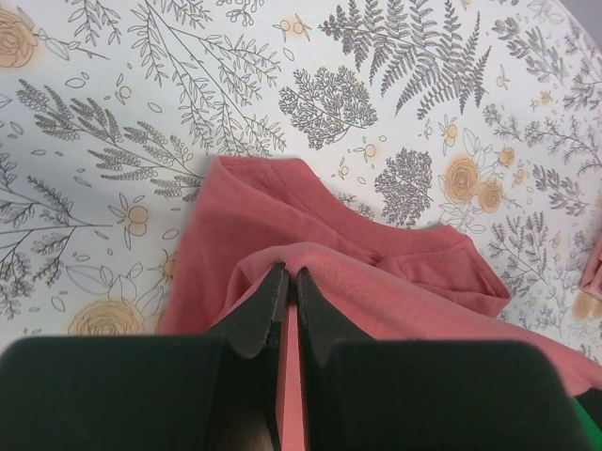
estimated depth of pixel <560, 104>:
34.7 cm
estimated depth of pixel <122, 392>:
3.0 cm
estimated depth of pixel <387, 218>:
28.5 cm
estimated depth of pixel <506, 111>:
31.9 cm
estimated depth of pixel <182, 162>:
21.6 cm
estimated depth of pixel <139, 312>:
22.1 cm
